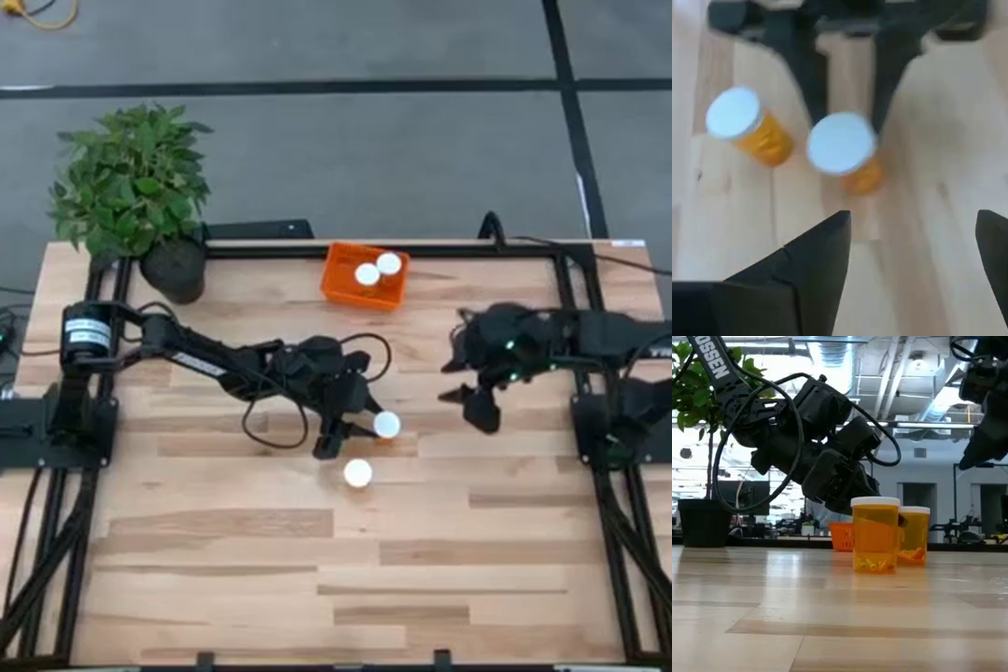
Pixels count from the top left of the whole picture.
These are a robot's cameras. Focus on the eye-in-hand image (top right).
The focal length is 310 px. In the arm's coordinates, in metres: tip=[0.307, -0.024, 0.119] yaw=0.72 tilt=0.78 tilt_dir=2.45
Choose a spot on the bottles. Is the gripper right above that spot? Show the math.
Bottles: pixel (844, 146)
Where the gripper would land: (927, 263)
Offset right in the image ≈ -0.049 m
Offset up in the image ≈ 0.070 m
Image right, in the arm's axes = (cos(yaw), sin(yaw)) = (cos(0.72), sin(0.72)) = (0.752, 0.659)
Image up, in the arm's axes = (-sin(yaw), cos(yaw)) = (-0.659, 0.752)
Move = offset right * image right + offset up * image up = -0.049 * (0.752, 0.659) + 0.070 * (-0.659, 0.752) = (-0.083, 0.020) m
Target = tip + move = (0.307, -0.024) + (-0.083, 0.020) = (0.224, -0.004) m
Length of the move = sqrt((-0.083)^2 + 0.020^2) = 0.085 m
Lined up (within 0.02 m)? 0.085 >= 0.02, so no
